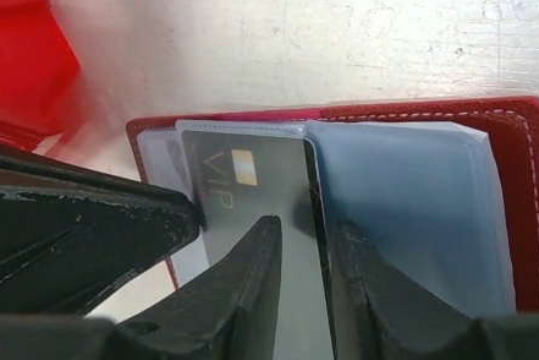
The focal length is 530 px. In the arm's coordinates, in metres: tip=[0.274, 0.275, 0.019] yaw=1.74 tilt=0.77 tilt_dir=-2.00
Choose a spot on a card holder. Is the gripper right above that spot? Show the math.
Card holder: pixel (512, 118)
Spot straight below the gripper: (311, 224)
Offset right in the picture ≈ 0.048 m
Offset up in the picture ≈ 0.043 m
Picture right, in the arm's axes = (cos(yaw), sin(yaw)) = (cos(1.74), sin(1.74)) = (-0.168, 0.986)
Picture up, in the arm's axes = (-sin(yaw), cos(yaw)) = (-0.986, -0.168)
Move = offset right · picture right + offset up · picture up = 0.048 · (-0.168, 0.986) + 0.043 · (-0.986, -0.168) = (-0.050, 0.040) m
Goal = tip + move = (0.274, 0.275) + (-0.050, 0.040) = (0.224, 0.315) m
Length of the move = √((-0.050)² + 0.040²) = 0.064 m
Lined up (within 0.02 m)? 0.064 ≥ 0.02, so no
